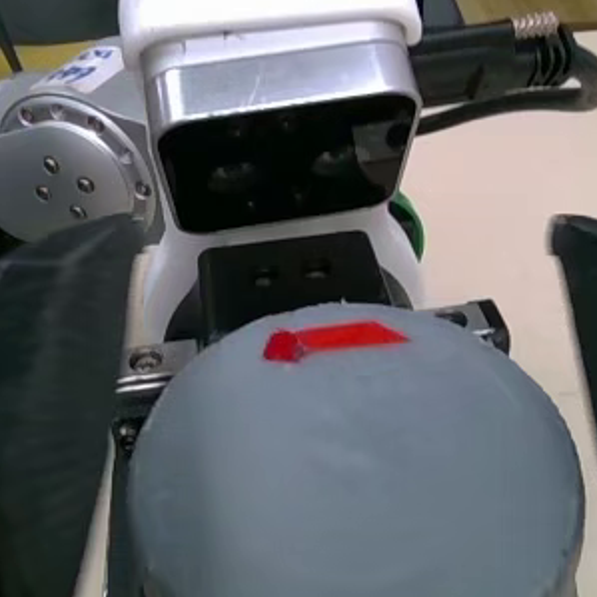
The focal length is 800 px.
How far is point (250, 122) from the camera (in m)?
0.121
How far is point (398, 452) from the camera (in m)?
0.080
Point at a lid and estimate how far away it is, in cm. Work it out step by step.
Location: (354, 498)
Opposite edges: (128, 499), (584, 499)
Apparent size = 584 - 128 = 456 px
Actual size ≈ 4.6 cm
Depth = focal length * actual size / apparent size = 800 * 4.6 / 456 = 8.1 cm
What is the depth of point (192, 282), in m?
0.145
